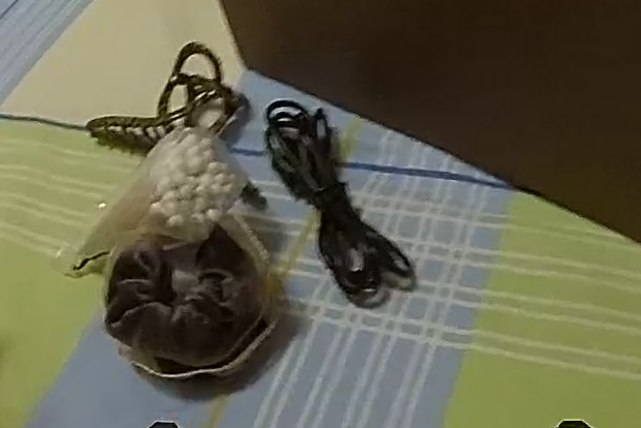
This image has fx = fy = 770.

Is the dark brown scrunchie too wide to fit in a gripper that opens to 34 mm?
Yes
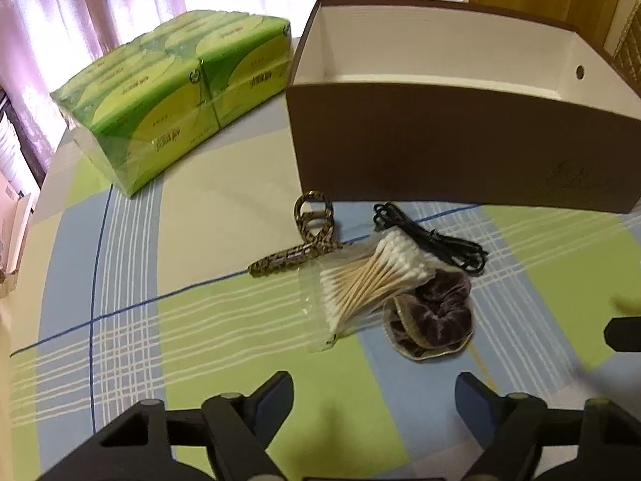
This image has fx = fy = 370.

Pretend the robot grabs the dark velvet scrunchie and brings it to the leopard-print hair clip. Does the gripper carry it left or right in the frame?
left
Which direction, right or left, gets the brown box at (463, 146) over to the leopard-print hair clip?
left
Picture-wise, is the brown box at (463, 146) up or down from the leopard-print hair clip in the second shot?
up
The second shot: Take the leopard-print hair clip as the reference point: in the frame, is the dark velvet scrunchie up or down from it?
down
